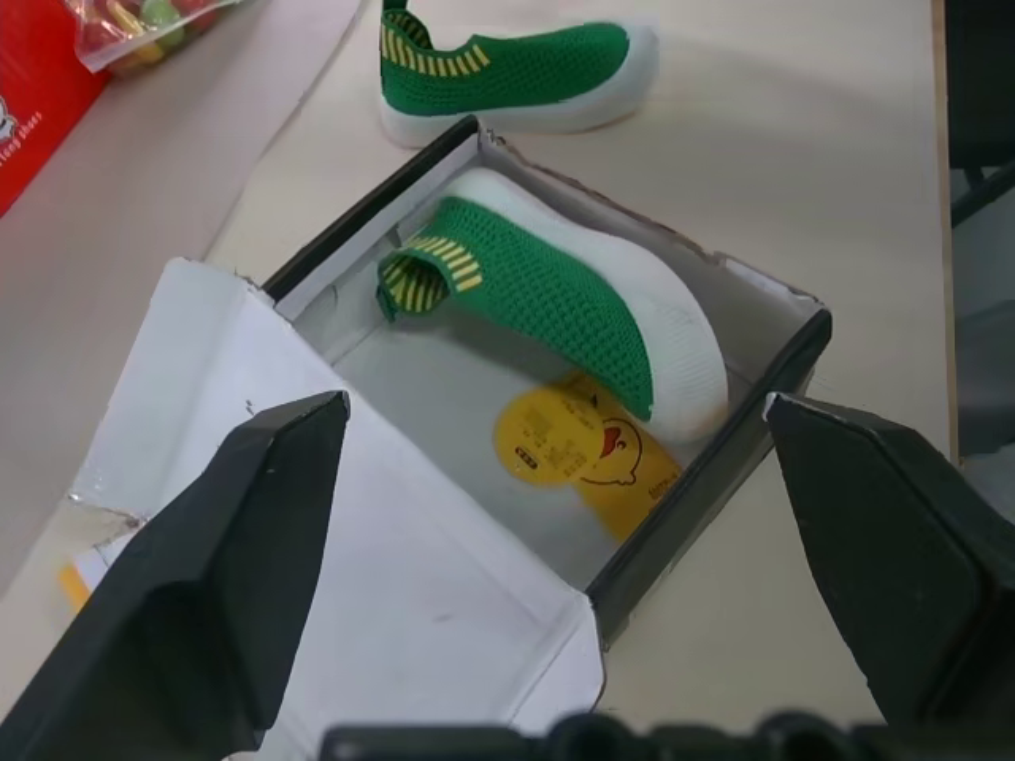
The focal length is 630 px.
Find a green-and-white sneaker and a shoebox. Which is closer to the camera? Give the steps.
Green-and-white sneaker: pixel (579, 78), depth ~ 33.6 cm
Shoebox: pixel (478, 587), depth ~ 17.9 cm
Comparison: 17.9 < 33.6
Closer to the camera: shoebox
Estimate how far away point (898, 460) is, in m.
0.072
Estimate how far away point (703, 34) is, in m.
0.370
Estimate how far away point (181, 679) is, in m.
0.062
